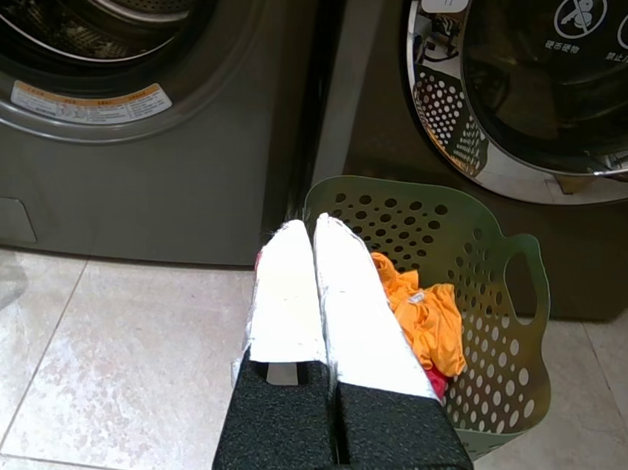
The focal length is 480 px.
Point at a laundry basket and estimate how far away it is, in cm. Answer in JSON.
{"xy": [426, 224], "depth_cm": 76.4}
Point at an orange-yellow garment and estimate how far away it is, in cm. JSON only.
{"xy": [426, 313], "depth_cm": 71.3}
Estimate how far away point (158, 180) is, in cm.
80.5
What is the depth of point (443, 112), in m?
0.65
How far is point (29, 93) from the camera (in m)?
0.72
